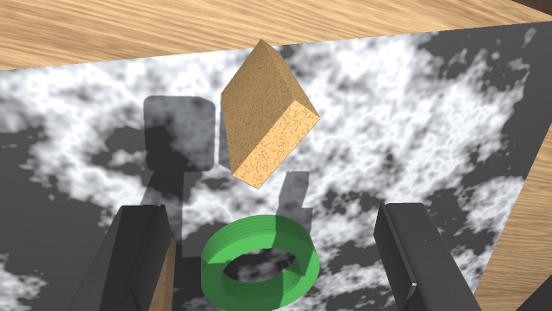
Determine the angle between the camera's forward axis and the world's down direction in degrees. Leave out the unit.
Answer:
35
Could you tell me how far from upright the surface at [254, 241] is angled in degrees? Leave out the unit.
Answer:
89
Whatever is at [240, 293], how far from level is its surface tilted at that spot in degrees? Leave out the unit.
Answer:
90
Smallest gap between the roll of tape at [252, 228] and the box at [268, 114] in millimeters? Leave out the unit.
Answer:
107
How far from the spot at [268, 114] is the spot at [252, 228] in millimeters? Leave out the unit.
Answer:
158
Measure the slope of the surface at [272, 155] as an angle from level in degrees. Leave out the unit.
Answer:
0
